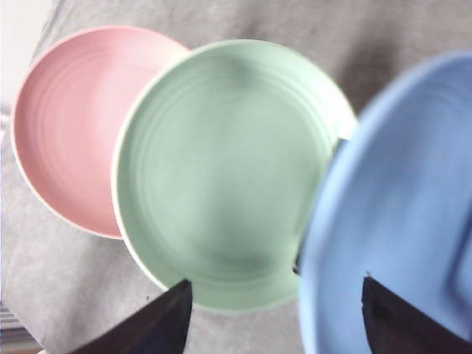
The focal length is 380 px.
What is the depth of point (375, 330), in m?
0.105
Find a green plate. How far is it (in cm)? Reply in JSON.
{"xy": [222, 172], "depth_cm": 29.3}
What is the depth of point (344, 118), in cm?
29.0
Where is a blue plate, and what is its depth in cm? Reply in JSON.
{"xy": [420, 217], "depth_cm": 22.1}
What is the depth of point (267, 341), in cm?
35.8
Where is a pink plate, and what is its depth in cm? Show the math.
Location: (67, 126)
Opposite edges: (53, 210), (119, 26)
Size in the image = √((119 − 53)² + (210 − 26)²) = 195 px
Real size ≈ 17.6 cm
Depth = focal length × real size / size in the image = 380 × 17.6 / 195 = 34.3 cm
